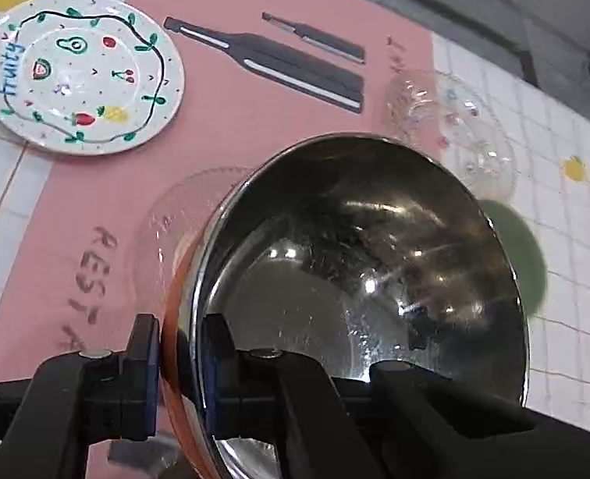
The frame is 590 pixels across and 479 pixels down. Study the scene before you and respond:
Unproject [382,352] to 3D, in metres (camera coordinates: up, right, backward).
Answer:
(-0.041, 0.032, -0.208)

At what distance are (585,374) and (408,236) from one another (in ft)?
1.218

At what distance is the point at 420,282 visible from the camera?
0.211m

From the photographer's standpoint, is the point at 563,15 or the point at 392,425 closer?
the point at 392,425

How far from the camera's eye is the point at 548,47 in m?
1.540

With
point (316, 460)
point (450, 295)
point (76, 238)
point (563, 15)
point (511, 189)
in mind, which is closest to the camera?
point (316, 460)

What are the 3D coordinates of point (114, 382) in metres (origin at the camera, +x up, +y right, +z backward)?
(-0.026, -0.032, -0.099)

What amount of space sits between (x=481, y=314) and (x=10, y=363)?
23.9 centimetres

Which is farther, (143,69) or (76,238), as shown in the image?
(143,69)

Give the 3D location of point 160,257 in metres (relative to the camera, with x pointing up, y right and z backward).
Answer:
(-0.011, -0.082, -0.350)

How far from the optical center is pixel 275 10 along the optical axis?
48.8 cm

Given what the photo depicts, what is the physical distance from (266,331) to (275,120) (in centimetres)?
26.9

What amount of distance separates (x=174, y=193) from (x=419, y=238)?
206mm

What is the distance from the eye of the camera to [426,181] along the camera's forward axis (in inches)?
7.83

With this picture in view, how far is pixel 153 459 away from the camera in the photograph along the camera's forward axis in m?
0.299

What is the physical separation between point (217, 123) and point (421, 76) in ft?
0.747

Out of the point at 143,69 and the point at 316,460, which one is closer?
the point at 316,460

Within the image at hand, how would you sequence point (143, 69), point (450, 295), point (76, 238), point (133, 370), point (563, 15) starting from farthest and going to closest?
1. point (563, 15)
2. point (143, 69)
3. point (76, 238)
4. point (450, 295)
5. point (133, 370)

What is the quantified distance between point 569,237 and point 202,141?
1.227ft

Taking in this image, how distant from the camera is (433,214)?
205 millimetres

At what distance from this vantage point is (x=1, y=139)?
0.334 m

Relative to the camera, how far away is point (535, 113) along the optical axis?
60.2 centimetres

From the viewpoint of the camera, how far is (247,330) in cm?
18.8
